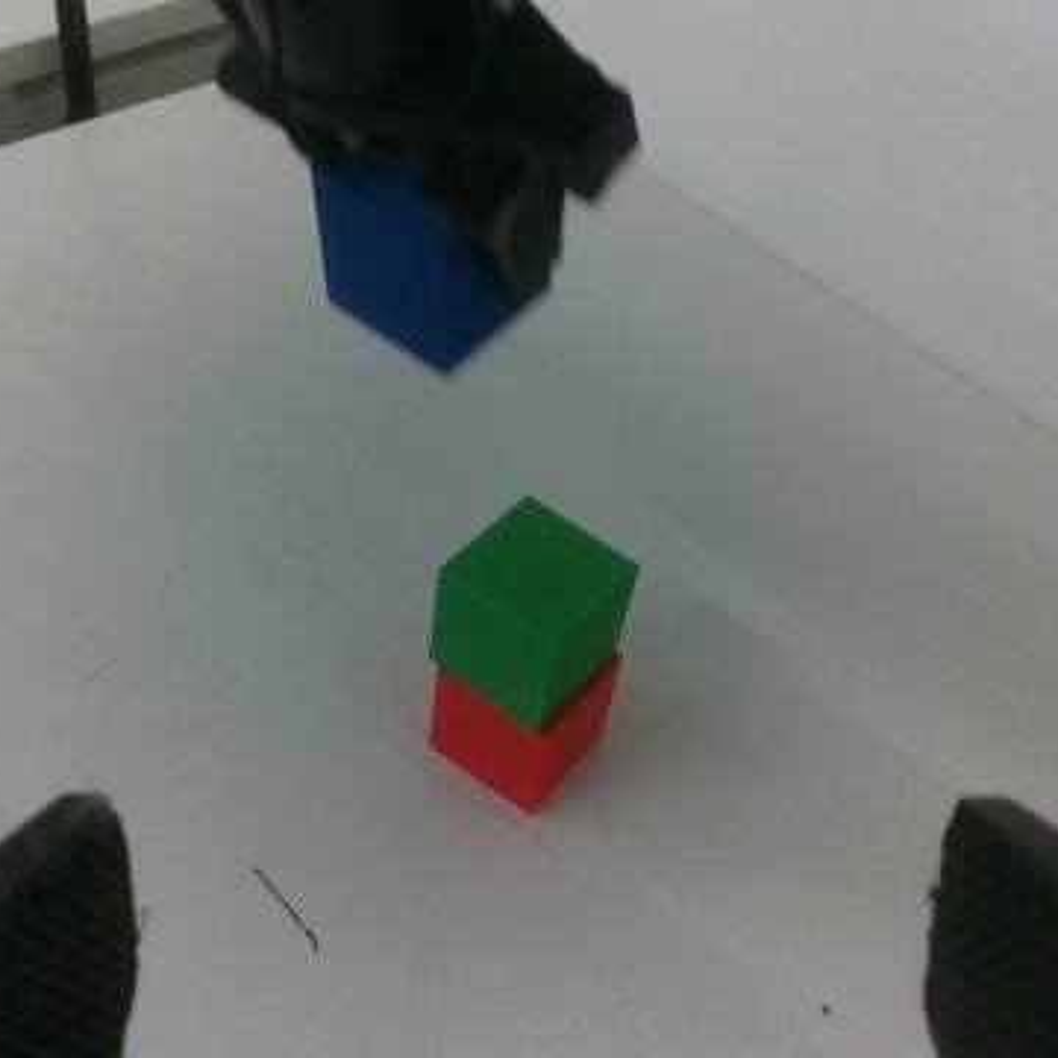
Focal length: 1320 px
Q1. Tell me the distance from the viewpoint to the red cube at (518, 759). No need to be exact.
A1. About 48 cm

Q2. How about the green cube at (539, 583), does it exceed 10 cm across? Answer yes or no.
A2. No

Q3. What is the Euclidean distance between the green cube at (539, 583) and the red cube at (518, 759)? No need to be exact.
A3. About 7 cm

